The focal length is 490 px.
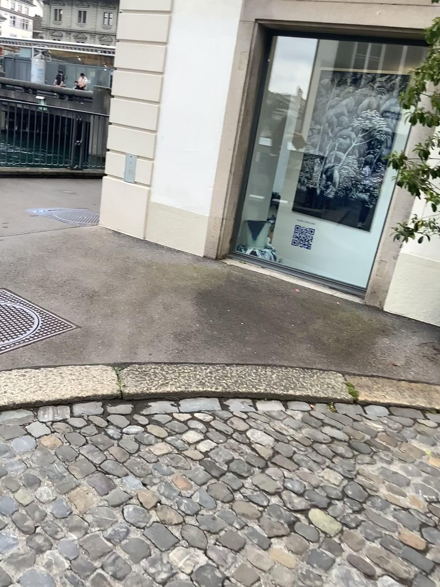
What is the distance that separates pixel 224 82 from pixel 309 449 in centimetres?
349

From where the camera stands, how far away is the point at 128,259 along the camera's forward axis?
4590 millimetres

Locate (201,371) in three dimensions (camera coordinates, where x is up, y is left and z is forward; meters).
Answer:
(-0.50, 0.10, 2.89)

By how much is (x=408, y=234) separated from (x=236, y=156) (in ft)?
6.89

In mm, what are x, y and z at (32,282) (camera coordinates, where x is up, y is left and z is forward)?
(38, 1423, 3707)

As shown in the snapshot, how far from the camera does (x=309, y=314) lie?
388 cm

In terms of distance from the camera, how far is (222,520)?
5.98ft

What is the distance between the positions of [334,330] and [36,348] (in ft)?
6.89

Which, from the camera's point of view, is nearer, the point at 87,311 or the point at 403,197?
the point at 87,311

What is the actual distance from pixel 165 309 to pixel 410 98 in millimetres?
2402

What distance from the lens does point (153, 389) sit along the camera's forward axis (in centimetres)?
267

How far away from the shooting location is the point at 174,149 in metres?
4.95

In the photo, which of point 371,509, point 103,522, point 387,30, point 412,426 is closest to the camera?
point 103,522

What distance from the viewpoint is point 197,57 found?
465cm

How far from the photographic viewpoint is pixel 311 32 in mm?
4184

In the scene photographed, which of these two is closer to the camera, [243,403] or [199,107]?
[243,403]

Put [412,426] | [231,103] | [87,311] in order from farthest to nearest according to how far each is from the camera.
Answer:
1. [231,103]
2. [87,311]
3. [412,426]

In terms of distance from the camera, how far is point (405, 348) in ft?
11.6

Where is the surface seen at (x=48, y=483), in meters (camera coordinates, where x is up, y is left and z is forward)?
(-0.76, 0.66, 1.89)

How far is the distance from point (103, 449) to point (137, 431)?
0.68 feet

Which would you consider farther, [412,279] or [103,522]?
[412,279]

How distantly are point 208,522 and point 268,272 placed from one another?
123 inches

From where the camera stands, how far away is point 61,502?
5.94 feet
